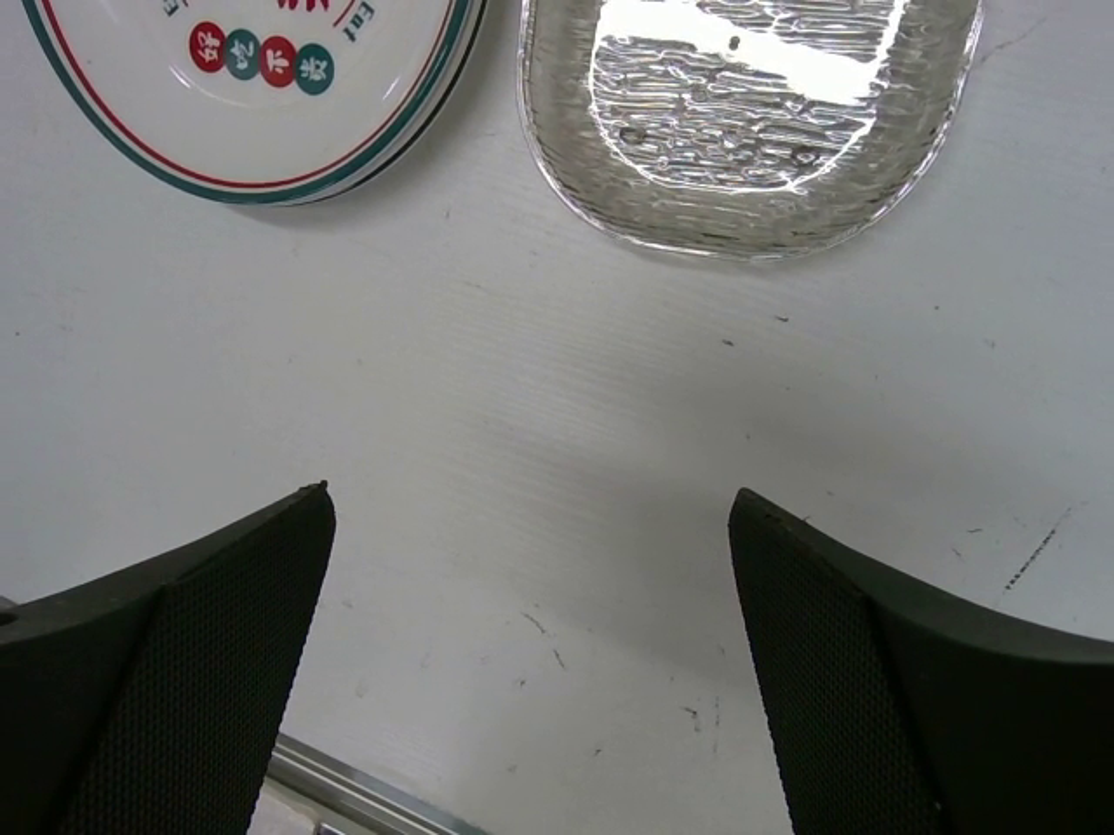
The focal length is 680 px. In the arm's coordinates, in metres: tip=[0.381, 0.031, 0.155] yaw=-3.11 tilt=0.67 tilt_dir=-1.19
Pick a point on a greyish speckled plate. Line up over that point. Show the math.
Greyish speckled plate: at (737, 129)
Where the gripper would land: (634, 382)
Error right in the picture ~ 0.034 m
Error up in the picture ~ 0.096 m
Picture right, in the arm's axes = (cos(yaw), sin(yaw)) = (cos(-3.11), sin(-3.11)) = (-1.000, -0.032)
Picture up, in the arm's axes = (-sin(yaw), cos(yaw)) = (0.032, -1.000)
Move = error right * picture right + error up * picture up = 0.034 * (-1.000, -0.032) + 0.096 * (0.032, -1.000) = (-0.031, -0.097) m
Target = tip + move = (0.381, 0.031) + (-0.031, -0.097) = (0.350, -0.066) m
Length of the move = sqrt((-0.031)**2 + (-0.097)**2) = 0.102 m
Lined up already (within 0.02 m)? 0.102 >= 0.02, so no
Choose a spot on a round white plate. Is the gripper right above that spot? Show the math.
Round white plate: at (261, 100)
Where the gripper would land: (634, 382)
Error right in the picture ~ -0.153 m
Error up in the picture ~ 0.112 m
Picture right, in the arm's axes = (cos(yaw), sin(yaw)) = (cos(-3.11), sin(-3.11)) = (-1.000, -0.032)
Picture up, in the arm's axes = (-sin(yaw), cos(yaw)) = (0.032, -1.000)
Move = error right * picture right + error up * picture up = -0.153 * (-1.000, -0.032) + 0.112 * (0.032, -1.000) = (0.157, -0.107) m
Target = tip + move = (0.381, 0.031) + (0.157, -0.107) = (0.538, -0.076) m
Length of the move = sqrt(0.157**2 + (-0.107)**2) = 0.190 m
Lined up (within 0.02 m)? 0.190 >= 0.02, so no
